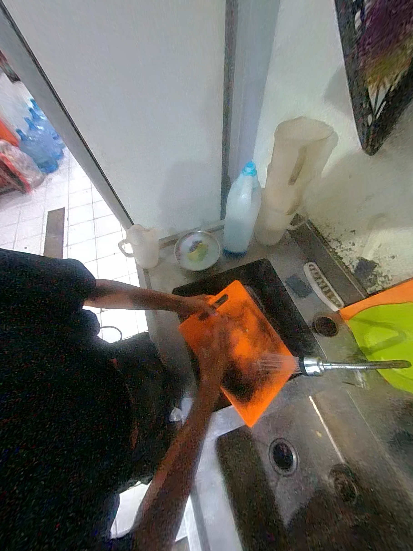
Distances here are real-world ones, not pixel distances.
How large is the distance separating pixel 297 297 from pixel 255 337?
29.3 cm

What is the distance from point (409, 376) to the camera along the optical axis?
498 mm

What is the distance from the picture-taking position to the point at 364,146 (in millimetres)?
476

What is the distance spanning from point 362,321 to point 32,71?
1.178 metres

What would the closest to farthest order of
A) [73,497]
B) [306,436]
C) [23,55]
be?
[73,497] < [23,55] < [306,436]

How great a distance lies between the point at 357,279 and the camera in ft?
2.034

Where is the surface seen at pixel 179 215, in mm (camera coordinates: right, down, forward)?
(-159, -347, 1017)

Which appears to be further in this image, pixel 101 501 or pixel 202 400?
pixel 202 400

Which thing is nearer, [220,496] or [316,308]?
[220,496]

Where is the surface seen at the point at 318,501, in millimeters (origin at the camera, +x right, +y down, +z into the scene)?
(418, 842, 656)

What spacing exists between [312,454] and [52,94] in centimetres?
155.6

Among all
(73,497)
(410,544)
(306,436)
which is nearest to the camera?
(73,497)

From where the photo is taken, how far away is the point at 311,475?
70.7 cm

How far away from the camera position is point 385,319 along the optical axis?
0.530m

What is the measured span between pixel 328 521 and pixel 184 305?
0.903m

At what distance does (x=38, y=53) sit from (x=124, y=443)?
909 millimetres

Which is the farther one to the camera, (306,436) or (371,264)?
(306,436)

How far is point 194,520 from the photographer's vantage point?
480 mm

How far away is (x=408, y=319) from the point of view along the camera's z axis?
0.482m

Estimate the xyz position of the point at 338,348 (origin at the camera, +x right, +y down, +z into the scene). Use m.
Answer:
(0.460, 0.253, 0.612)

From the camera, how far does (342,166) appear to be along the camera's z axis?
0.550 meters

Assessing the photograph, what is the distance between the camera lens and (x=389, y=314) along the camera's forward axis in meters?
0.517

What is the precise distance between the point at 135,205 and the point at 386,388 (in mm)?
1287
